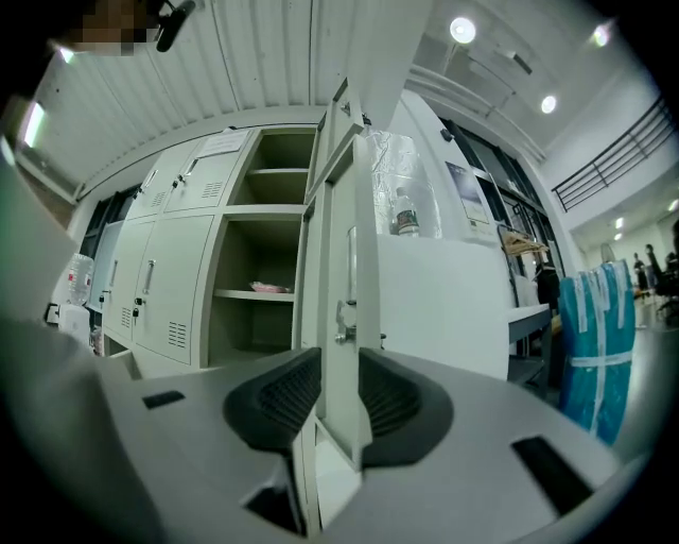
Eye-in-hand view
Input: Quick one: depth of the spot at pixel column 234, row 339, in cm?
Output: ~51.9 centimeters
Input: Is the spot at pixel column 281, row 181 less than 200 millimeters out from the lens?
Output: no
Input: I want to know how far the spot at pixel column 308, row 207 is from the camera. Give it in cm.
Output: ~37.8 centimeters
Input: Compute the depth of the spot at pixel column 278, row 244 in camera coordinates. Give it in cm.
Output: ~63.5 centimeters
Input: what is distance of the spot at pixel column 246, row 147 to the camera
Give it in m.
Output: ~0.483 meters
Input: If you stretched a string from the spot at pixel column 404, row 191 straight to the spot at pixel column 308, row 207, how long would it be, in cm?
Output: ~36.9 centimeters
